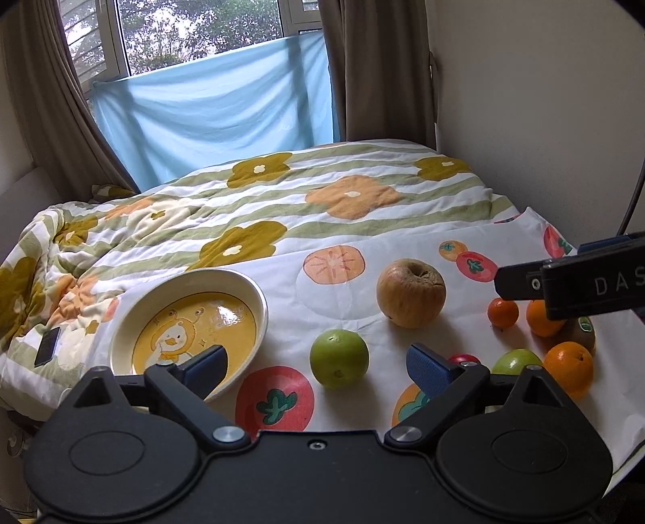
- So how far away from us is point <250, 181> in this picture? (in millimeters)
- 1117 millimeters
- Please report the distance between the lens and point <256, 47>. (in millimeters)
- 1162 millimeters
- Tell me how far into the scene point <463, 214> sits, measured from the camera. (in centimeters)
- 76.3 centimeters
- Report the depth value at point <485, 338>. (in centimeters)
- 28.2 centimeters
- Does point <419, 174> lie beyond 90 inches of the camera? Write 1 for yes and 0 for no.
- 0
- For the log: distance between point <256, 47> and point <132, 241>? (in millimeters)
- 1121 millimeters
